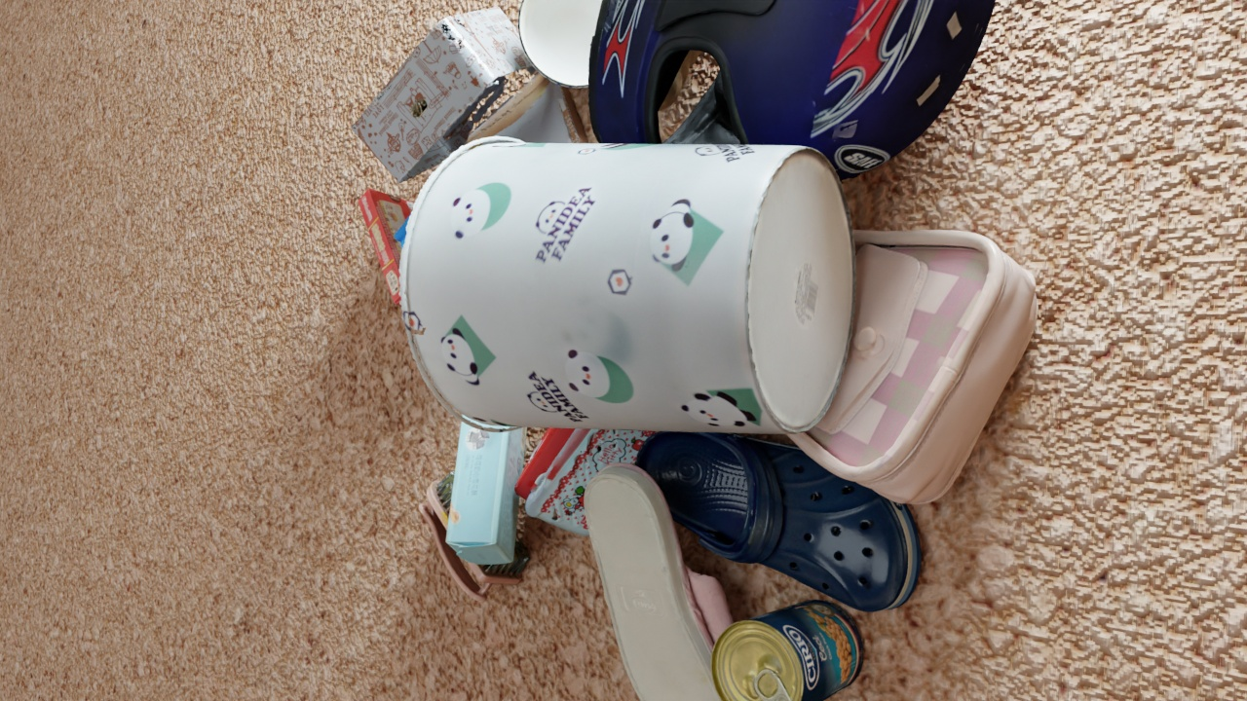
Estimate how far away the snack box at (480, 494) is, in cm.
88.3
